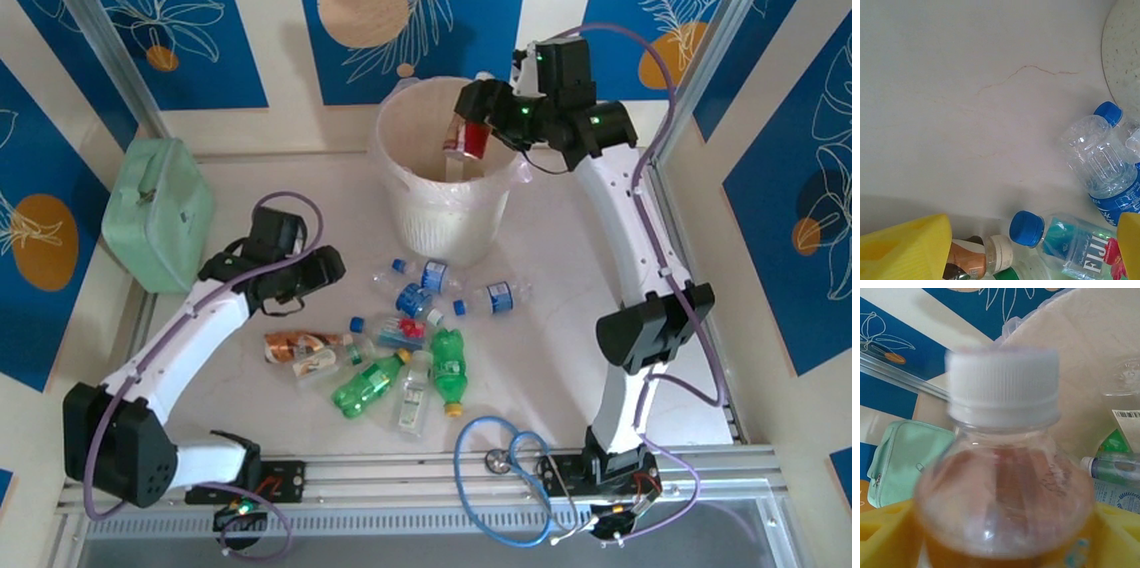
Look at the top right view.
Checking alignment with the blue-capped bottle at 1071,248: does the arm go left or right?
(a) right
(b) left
a
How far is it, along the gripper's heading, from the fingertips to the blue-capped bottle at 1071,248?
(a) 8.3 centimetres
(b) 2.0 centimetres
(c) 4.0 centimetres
a
